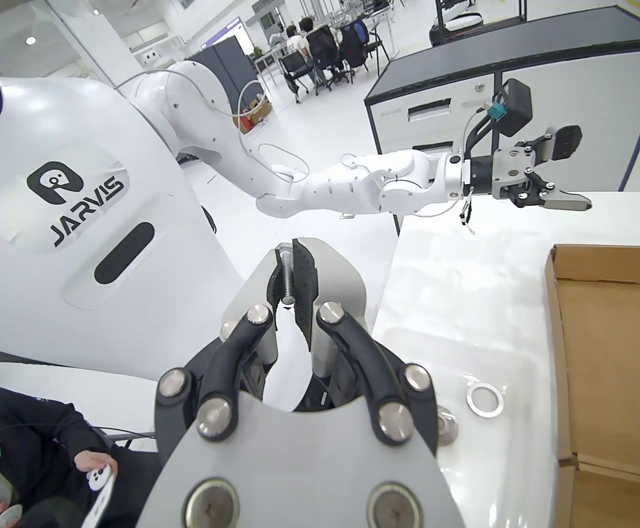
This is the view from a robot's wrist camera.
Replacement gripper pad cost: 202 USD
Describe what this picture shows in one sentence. A robot gripper holds a screw-like metal piece in front of a white robot with an outstretched arm, beside a white work surface in a bright room with people seated in the background.
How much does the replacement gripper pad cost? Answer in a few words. 202 USD
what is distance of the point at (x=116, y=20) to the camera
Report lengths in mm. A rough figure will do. 4222 mm
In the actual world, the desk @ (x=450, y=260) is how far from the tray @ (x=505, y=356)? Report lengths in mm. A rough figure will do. 214 mm
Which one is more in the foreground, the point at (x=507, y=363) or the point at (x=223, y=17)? The point at (x=507, y=363)
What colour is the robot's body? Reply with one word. White
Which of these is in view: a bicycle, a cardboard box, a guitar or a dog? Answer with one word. Box
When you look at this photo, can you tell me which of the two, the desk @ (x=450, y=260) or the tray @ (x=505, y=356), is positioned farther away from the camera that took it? The desk
